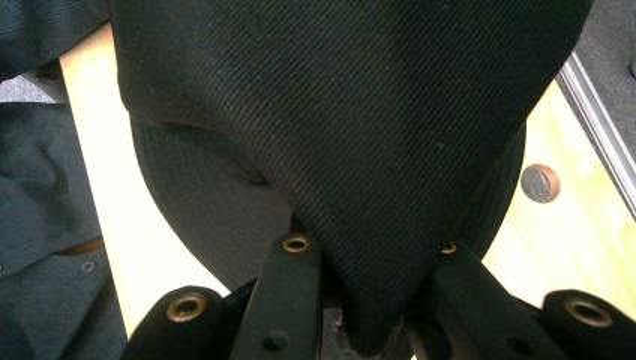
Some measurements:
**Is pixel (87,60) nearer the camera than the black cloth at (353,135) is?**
no

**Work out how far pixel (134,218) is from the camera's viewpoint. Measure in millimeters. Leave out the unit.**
382

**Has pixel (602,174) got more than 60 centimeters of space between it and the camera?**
no

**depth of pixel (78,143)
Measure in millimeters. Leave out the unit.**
424

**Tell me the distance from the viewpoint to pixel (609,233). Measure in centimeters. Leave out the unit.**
39.0

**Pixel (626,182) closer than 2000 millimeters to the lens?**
yes

